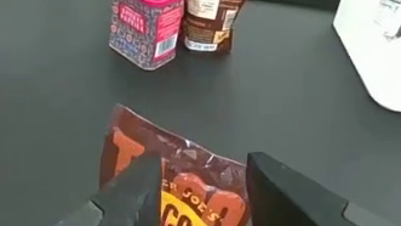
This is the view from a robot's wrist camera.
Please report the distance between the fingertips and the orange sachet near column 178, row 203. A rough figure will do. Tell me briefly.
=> 9 cm in a straight line.
